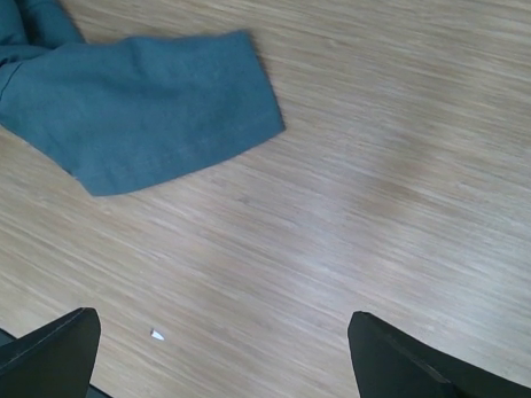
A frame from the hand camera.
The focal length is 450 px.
Which way should the end effector shift to line up with the cloth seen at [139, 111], left or right? Answer in JSON. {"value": "left"}
What's the approach distance from the fingertips to the cloth (centimetres)? Answer in JSON. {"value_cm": 22.2}
